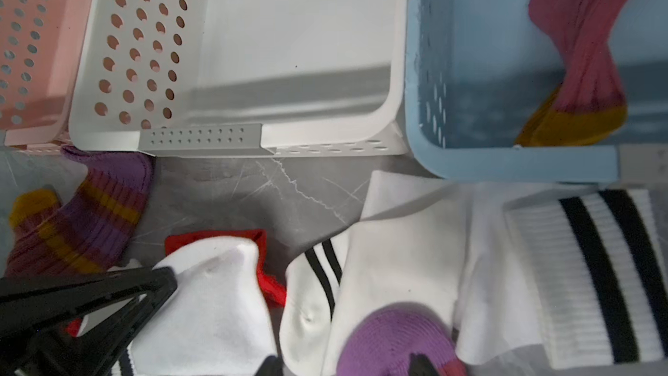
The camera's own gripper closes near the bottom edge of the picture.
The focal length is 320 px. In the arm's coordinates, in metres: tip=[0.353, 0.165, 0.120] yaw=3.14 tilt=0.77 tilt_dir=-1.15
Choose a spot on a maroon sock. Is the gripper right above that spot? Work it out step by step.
Maroon sock: pixel (389, 341)
Spot straight below the gripper: (397, 326)
Offset right in the image ≈ -0.004 m
Offset up in the image ≈ -0.007 m
Image right, in the arm's axes = (cos(yaw), sin(yaw)) = (cos(3.14), sin(3.14)) = (-1.000, 0.002)
Image up, in the arm's axes = (-sin(yaw), cos(yaw)) = (-0.002, -1.000)
Move = offset right × image right + offset up × image up = -0.004 × (-1.000, 0.002) + (-0.007) × (-0.002, -1.000) = (0.004, 0.007) m
New position = tip + move = (0.353, 0.165) + (0.004, 0.007) = (0.357, 0.172) m
Distance to move = √(0.004² + 0.007²) = 0.008 m
Lined up (within 0.02 m)? 0.008 < 0.02, so yes
